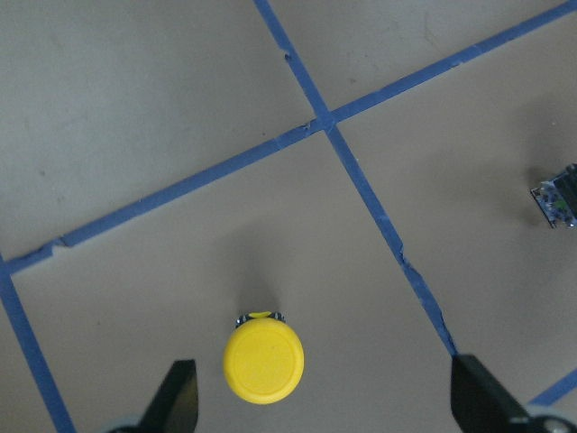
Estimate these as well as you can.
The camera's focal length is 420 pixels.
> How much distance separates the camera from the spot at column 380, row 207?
Roughly 297 mm.
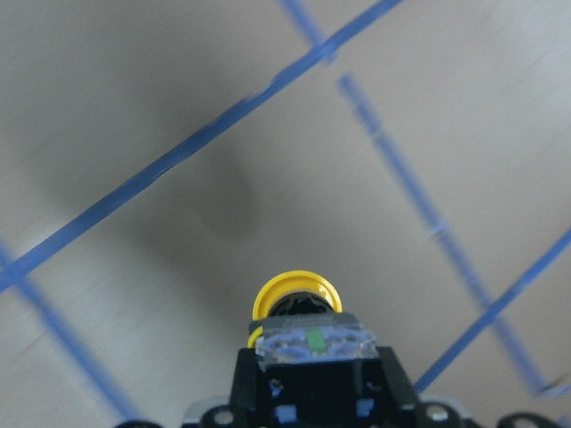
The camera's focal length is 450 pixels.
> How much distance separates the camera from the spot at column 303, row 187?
Roughly 338 mm.
